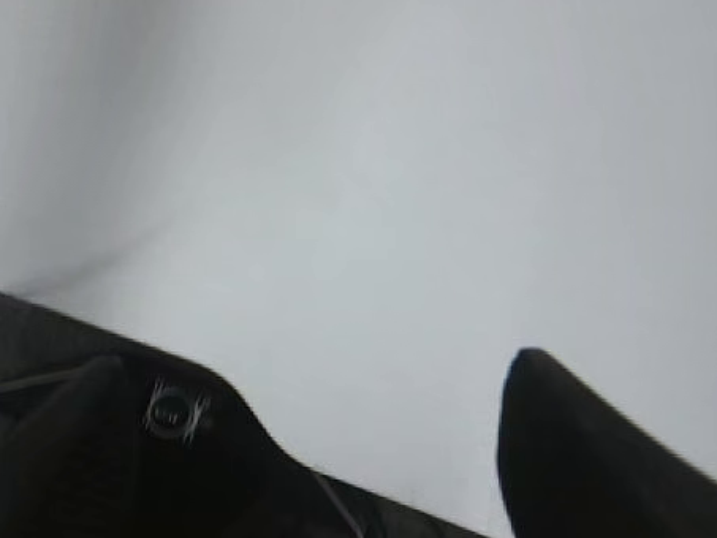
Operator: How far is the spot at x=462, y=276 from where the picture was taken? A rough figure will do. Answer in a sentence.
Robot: The distance from the camera to the spot at x=462, y=276 comes out to 336 mm.
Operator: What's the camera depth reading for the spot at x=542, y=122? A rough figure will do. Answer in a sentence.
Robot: The camera sees the spot at x=542, y=122 at a depth of 336 mm.
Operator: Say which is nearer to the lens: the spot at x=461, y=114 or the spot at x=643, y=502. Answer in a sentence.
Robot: For the spot at x=461, y=114 versus the spot at x=643, y=502, closer to the camera is the spot at x=643, y=502.
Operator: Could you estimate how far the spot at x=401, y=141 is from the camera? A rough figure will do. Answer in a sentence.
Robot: The depth at the spot at x=401, y=141 is 343 mm.
